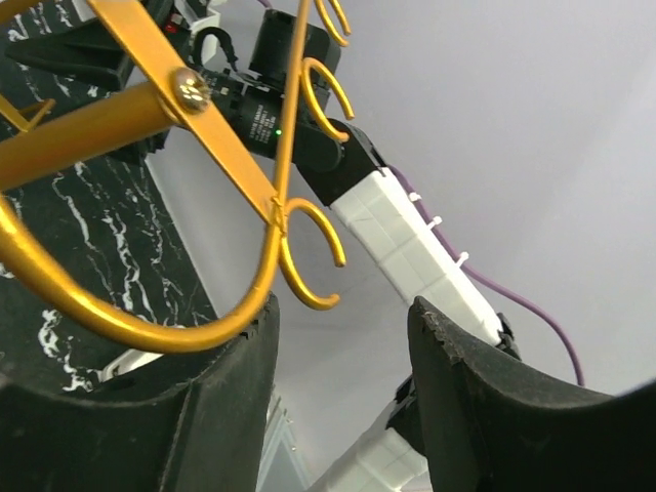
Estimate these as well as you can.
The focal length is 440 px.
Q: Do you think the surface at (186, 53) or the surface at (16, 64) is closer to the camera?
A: The surface at (186, 53) is nearer the lens.
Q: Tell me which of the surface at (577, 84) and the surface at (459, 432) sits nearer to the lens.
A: The surface at (459, 432), by the look of it.
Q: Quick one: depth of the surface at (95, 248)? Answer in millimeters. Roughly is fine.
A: Its depth is about 487 mm.
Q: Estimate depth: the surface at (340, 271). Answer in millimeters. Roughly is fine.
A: Estimated at 653 mm.
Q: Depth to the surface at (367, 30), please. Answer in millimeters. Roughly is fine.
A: The surface at (367, 30) sits about 518 mm away.
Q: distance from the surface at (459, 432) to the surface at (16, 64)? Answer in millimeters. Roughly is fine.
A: That's roughly 536 mm.
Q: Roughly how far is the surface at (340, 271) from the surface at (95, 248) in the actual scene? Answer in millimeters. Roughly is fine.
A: Around 318 mm, point to point.
